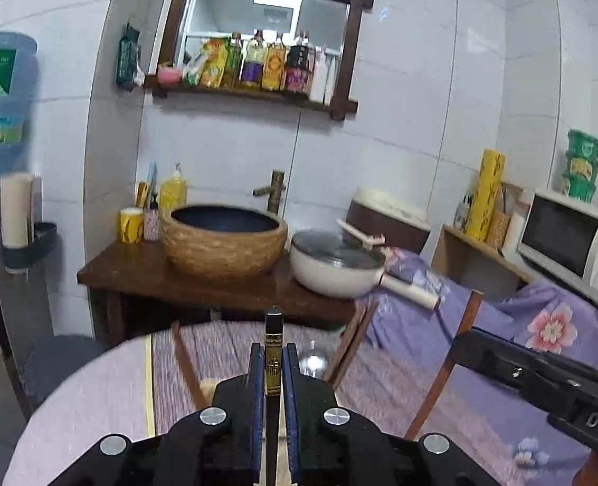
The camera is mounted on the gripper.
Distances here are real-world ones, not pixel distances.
The spot at (x=121, y=312) and the spot at (x=108, y=222): distance? Approx. 0.32 metres
Which of the spot at (x=47, y=442) and the spot at (x=538, y=196) is at the greater distance from the camera? The spot at (x=538, y=196)
Give the 3D distance separating the spot at (x=47, y=442) and the spot at (x=236, y=113). Approx. 1.13 metres
If you measured from the camera, would the spot at (x=108, y=222) or the spot at (x=237, y=133) be closer? The spot at (x=108, y=222)
